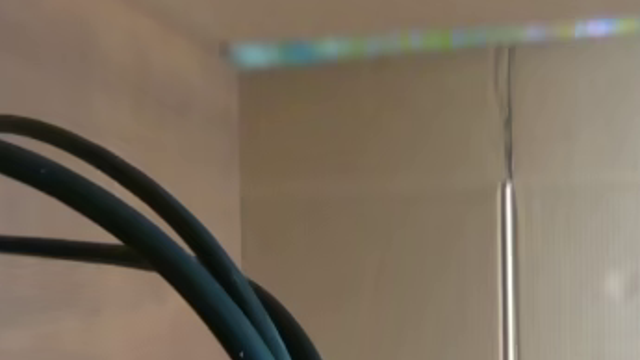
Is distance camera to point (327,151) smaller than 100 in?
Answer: Yes
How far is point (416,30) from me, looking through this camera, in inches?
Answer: 36.5 in
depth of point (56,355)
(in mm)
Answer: 585 mm
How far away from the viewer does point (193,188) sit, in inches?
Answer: 34.6 in
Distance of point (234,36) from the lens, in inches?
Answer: 37.4 in
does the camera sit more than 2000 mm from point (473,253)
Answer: No
